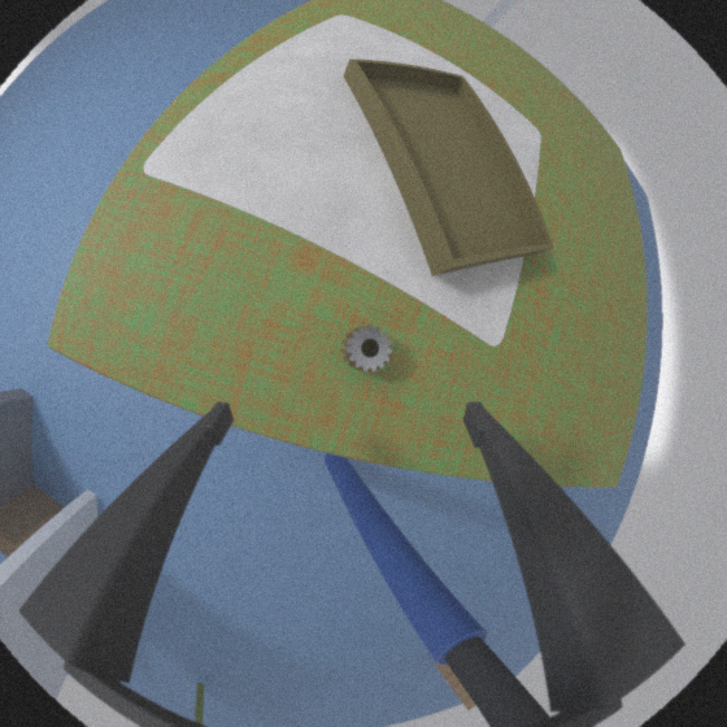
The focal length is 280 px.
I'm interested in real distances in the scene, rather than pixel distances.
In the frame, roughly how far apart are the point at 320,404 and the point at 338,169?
0.638 feet

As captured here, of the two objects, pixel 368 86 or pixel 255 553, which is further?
pixel 255 553

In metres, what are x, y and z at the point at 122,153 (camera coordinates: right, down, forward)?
(-1.208, -1.052, 0.765)

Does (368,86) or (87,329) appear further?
(368,86)

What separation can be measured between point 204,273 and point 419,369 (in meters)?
0.183

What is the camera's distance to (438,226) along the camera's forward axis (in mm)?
198

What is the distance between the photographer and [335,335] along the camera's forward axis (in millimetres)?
206

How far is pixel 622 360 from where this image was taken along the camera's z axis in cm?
34.9

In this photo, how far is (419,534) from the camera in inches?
50.30

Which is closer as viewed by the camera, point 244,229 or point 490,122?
point 244,229

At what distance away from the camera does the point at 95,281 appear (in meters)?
0.147

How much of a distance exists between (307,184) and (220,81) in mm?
183

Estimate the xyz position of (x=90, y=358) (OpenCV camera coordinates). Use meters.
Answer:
(-0.213, -0.004, 0.148)

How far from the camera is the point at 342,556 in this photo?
1.158 m

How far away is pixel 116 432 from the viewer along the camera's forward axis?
854 mm

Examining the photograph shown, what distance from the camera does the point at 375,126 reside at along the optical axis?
20.0cm

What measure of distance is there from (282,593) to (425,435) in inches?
58.00

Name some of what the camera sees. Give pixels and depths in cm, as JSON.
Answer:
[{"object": "tray", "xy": [449, 165], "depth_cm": 23.0}, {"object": "gear", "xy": [375, 348], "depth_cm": 20.1}]
